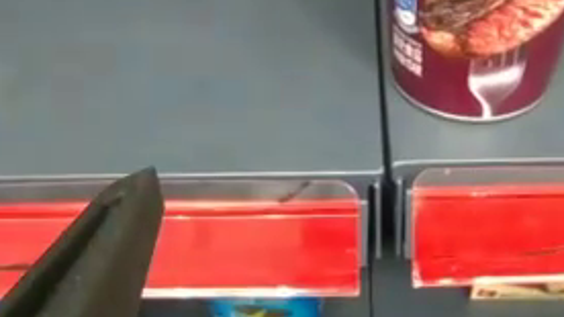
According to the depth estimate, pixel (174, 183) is 251 millimeters from the camera.
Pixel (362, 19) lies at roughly 301 millimeters from the camera.
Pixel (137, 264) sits 114 millimeters from the camera.
